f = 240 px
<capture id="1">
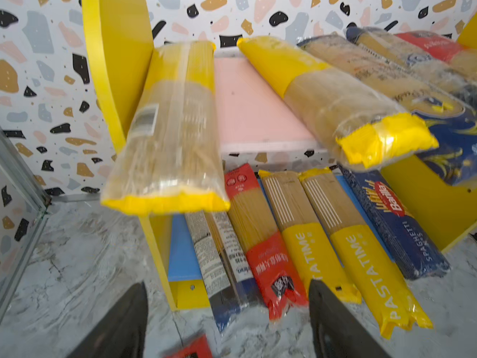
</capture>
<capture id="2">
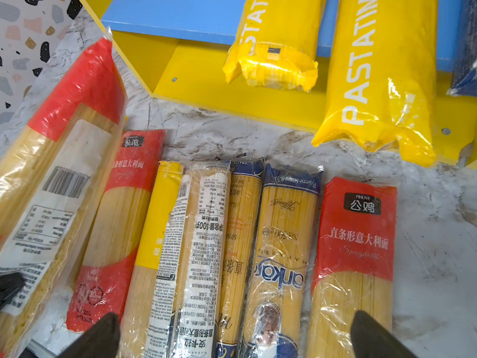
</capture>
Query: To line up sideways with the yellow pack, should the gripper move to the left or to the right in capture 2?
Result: right
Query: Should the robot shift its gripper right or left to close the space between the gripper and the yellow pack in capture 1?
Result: right
